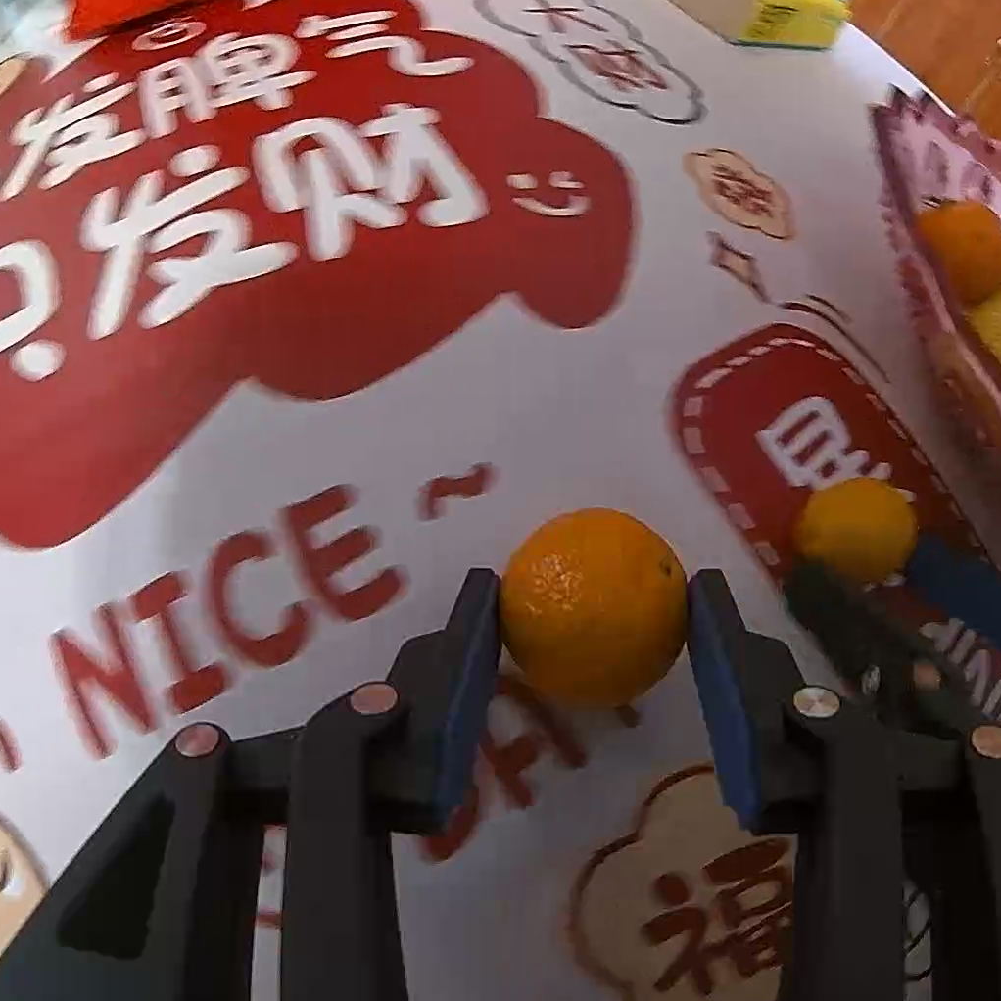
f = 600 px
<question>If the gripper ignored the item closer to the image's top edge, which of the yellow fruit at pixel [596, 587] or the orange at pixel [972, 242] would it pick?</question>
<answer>the yellow fruit</answer>
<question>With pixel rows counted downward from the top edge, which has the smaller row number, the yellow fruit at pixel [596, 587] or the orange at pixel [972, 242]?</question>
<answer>the orange</answer>
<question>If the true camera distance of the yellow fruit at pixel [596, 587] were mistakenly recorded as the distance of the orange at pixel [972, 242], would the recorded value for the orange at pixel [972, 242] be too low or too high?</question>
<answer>too low</answer>
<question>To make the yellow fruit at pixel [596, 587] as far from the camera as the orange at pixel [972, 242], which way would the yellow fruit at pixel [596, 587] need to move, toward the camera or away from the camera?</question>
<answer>away from the camera</answer>
